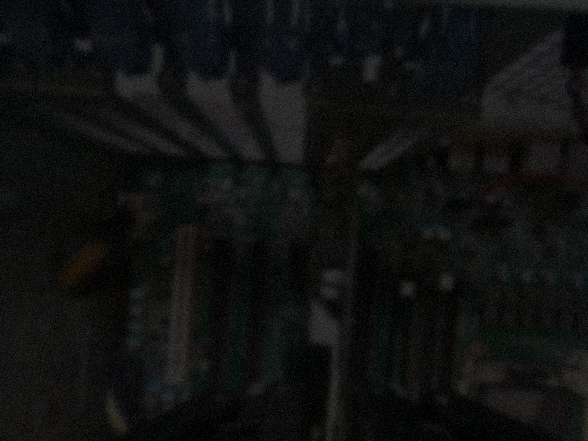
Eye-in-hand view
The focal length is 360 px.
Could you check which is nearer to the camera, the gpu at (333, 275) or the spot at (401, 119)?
spot at (401, 119)

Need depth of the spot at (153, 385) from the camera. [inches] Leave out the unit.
8.0

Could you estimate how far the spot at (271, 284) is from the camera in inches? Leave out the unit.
8.2

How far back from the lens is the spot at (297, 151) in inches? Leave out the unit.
7.7

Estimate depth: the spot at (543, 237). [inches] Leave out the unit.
8.1

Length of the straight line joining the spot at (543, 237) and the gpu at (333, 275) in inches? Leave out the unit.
5.5

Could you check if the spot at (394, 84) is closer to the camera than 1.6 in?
no

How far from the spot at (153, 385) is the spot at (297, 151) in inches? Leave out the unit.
6.1

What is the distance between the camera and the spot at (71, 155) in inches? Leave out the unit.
6.3

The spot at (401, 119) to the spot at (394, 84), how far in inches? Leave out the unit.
0.4

